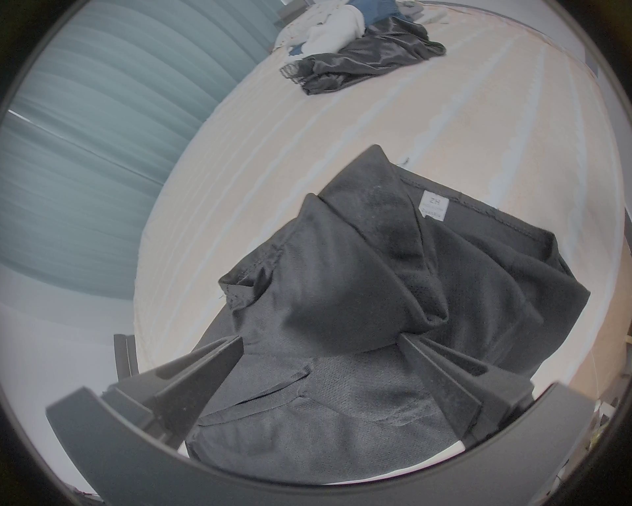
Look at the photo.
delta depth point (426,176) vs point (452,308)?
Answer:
37 millimetres.
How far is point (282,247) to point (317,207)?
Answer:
48 millimetres.
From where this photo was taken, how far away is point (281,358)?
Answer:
135 millimetres.
